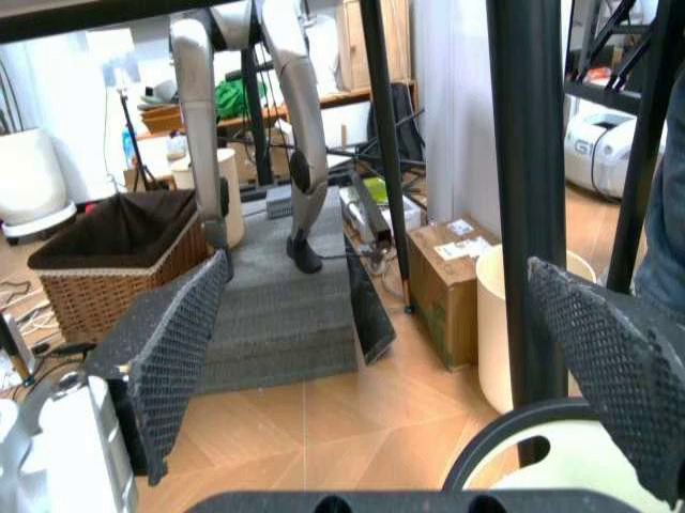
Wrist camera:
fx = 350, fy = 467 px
Looking at the point at (x=678, y=293) and the point at (x=25, y=122), the one further back is the point at (x=25, y=122).
Checking the point at (x=332, y=75) against the point at (x=290, y=471), the one with less depth is the point at (x=290, y=471).
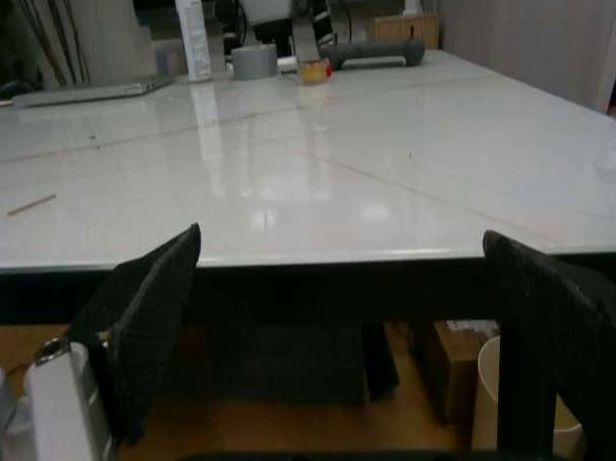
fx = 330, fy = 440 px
Looking at the point at (x=385, y=278) and the point at (x=224, y=128), the one further back is the point at (x=224, y=128).
Checking the point at (x=508, y=169) against the point at (x=357, y=383), the one with less depth is the point at (x=508, y=169).
